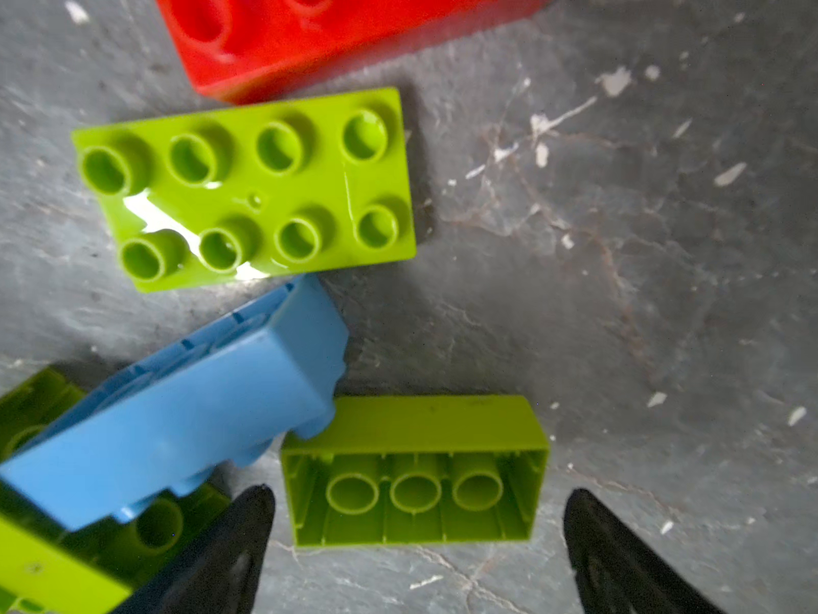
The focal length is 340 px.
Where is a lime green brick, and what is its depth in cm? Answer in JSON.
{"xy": [248, 193], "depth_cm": 7.1}
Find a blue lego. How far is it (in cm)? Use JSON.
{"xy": [200, 403], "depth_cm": 6.3}
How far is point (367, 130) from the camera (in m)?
0.067
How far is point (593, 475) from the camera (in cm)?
11.8
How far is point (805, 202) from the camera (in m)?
0.087
